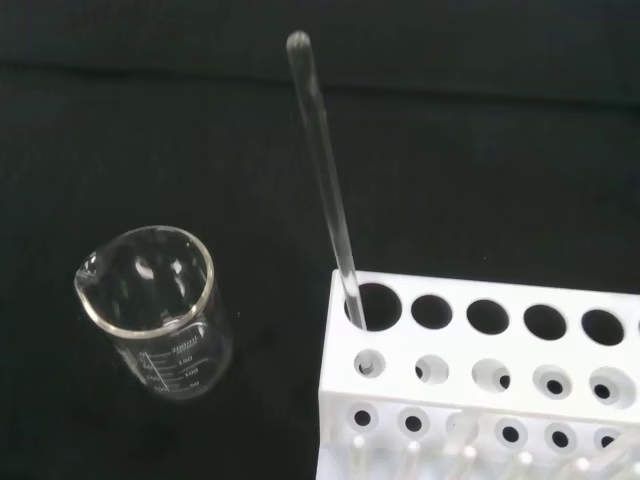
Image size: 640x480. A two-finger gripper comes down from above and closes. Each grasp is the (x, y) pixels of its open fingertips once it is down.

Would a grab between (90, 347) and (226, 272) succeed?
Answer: Yes

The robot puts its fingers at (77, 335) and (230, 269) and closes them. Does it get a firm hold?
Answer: Yes

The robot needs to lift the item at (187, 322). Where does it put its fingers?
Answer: [[79, 342], [233, 272]]

